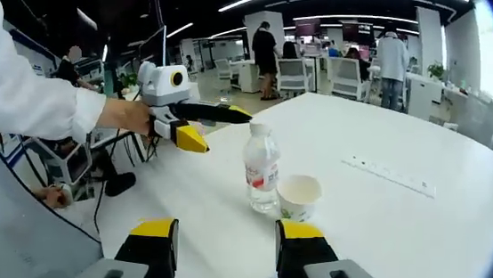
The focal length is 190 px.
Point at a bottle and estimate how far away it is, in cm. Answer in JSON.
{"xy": [261, 149], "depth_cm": 28.5}
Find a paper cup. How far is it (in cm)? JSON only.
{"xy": [298, 191], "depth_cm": 26.7}
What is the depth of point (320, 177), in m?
0.39
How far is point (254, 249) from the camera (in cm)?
26.2
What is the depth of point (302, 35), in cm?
300.6
